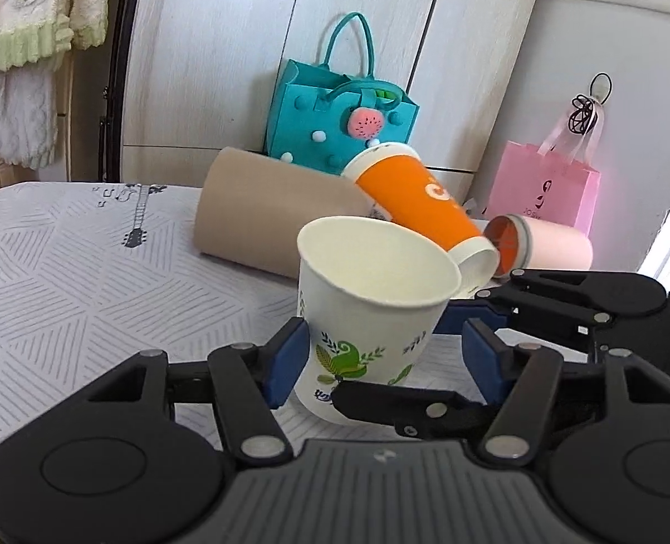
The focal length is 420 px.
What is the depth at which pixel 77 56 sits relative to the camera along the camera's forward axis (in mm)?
799

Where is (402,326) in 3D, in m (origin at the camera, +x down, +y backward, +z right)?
(0.019, -0.143, 0.023)

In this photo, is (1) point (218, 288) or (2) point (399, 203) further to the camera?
(2) point (399, 203)

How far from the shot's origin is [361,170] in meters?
0.339

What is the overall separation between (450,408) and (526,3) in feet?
4.156

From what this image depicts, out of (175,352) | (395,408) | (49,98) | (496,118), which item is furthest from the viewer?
(496,118)

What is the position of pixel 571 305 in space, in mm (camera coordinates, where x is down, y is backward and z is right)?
(17, -164, 105)

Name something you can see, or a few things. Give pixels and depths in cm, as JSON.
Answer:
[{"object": "orange cup", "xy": [422, 215], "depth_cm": 30.3}, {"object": "pink tumbler", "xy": [544, 248], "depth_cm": 33.7}, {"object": "leaf-print cup", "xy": [372, 315], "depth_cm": 13.9}, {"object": "patterned tablecloth", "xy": [54, 287], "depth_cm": 21.9}, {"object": "tan cylinder", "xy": [272, 226], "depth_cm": 25.5}]

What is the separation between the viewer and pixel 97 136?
3.368 ft

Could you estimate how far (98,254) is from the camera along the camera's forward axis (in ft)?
0.841

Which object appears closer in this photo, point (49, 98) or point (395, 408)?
point (395, 408)

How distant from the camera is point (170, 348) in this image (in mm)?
214

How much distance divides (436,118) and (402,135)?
313 mm

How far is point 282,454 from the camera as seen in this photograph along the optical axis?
60 millimetres

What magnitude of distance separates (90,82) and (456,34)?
1.014 meters

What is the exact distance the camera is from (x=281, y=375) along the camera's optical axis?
0.119m

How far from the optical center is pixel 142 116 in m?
0.815

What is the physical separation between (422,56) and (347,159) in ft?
1.284
